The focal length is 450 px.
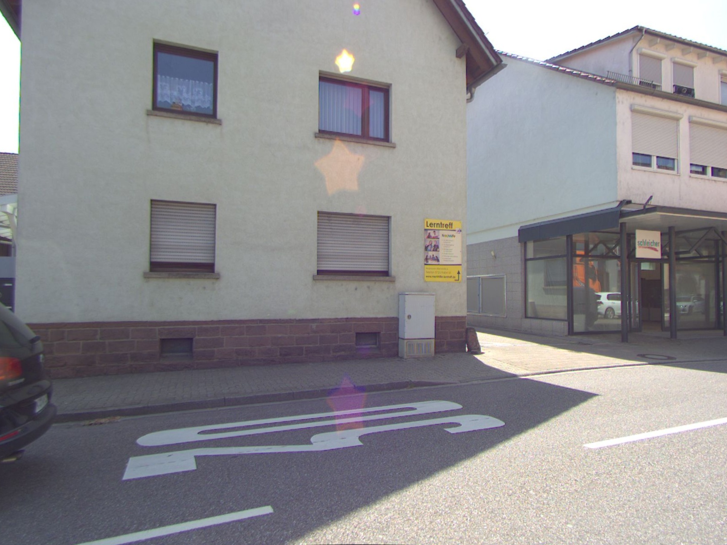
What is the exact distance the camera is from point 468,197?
19.0 m

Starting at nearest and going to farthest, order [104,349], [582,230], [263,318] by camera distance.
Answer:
[104,349] → [263,318] → [582,230]

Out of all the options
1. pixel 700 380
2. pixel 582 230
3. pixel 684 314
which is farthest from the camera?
pixel 684 314

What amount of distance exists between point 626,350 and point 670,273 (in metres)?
4.27

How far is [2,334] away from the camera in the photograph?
316cm

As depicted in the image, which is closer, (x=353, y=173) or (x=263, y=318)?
(x=263, y=318)

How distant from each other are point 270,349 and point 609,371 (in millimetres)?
6429

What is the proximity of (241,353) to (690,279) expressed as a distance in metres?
17.0

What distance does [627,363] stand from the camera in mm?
9052

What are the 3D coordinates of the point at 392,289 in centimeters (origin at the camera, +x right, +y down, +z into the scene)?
(64, 36, 1006)

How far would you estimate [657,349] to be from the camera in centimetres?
1118

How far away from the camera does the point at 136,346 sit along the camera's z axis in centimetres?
812

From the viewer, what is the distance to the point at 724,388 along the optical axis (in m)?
6.72

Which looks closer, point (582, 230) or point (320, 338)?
point (320, 338)

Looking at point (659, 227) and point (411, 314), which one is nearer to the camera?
point (411, 314)

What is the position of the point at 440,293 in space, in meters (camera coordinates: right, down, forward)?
(1.81, 0.47, 10.51)

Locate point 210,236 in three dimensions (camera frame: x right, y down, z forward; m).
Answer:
(-2.96, -0.67, 8.63)

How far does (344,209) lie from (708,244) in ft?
49.8

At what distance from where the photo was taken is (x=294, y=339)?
919 centimetres

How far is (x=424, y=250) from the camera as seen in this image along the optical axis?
10.4m

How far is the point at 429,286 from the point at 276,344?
373 cm

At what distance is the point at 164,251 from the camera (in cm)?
850

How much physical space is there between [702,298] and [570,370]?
12.2 meters
